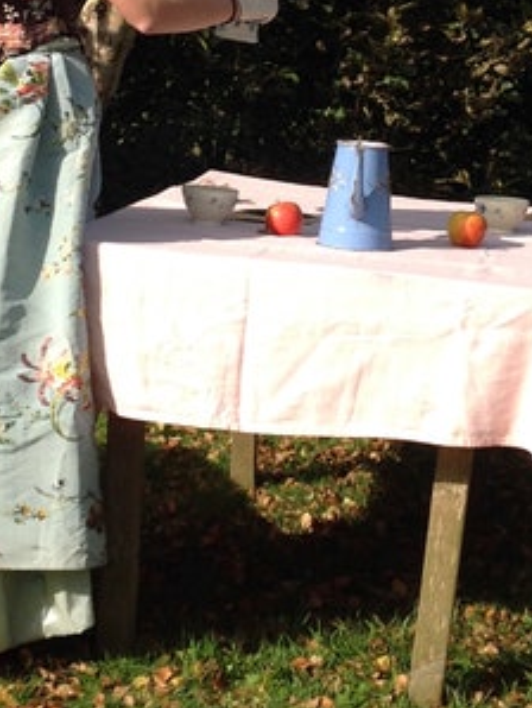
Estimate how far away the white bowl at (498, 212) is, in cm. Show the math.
Edge pixels: (474, 208), (530, 208)
Real size ≈ 13.0 cm
Apparent size = 530 - 474 = 56 px
Focal length ≈ 1680 px
Depth = focal length * real size / apparent size = 1680 * 13.0 / 56 = 390.0 cm
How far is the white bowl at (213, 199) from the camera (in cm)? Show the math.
Edge pixels: (182, 201), (238, 201)
Real size ≈ 12.3 cm
Apparent size = 238 - 182 = 56 px
Depth = focal length * real size / apparent size = 1680 * 12.3 / 56 = 369.0 cm
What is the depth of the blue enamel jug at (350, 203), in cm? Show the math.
Edge pixels: (355, 139), (354, 252)
Real size ≈ 23.1 cm
Apparent size = sqrt((355 - 354)^2 + (252 - 139)^2) = 113 px
Depth = focal length * real size / apparent size = 1680 * 23.1 / 113 = 343.4 cm
